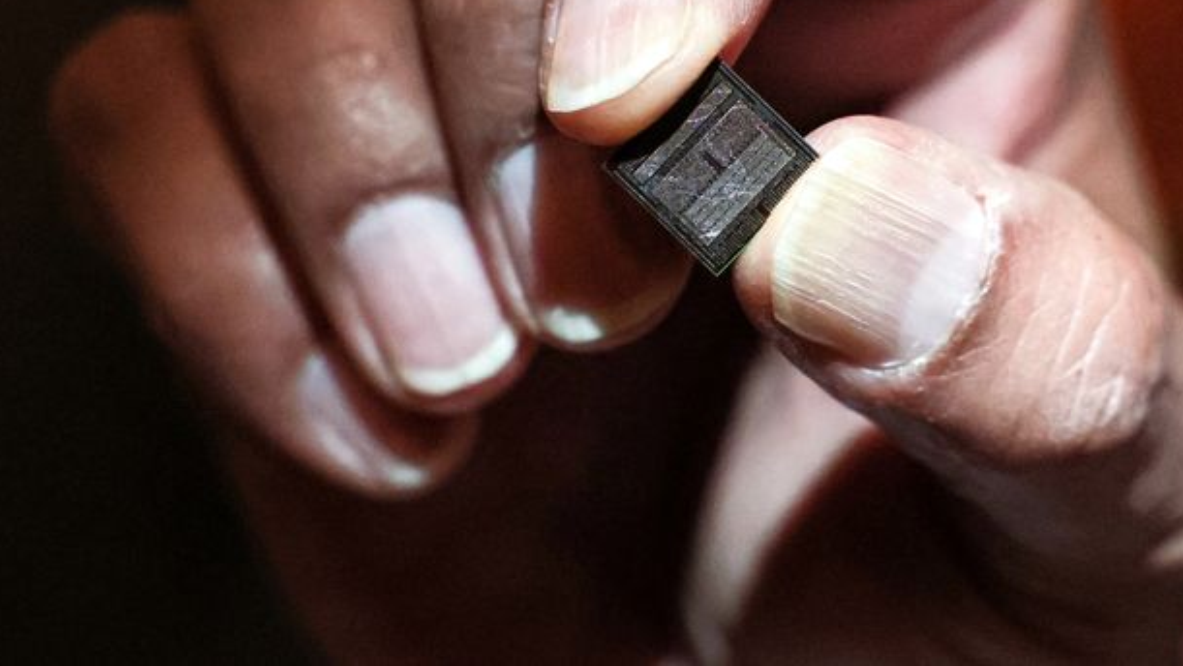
[request] open gripper how much for the black chip at (713,165)? Answer in m.
[reply] 0.01 m
[request] Estimate the camera's range to the black chip at (713,165). Answer in m.
[reply] 0.12 m
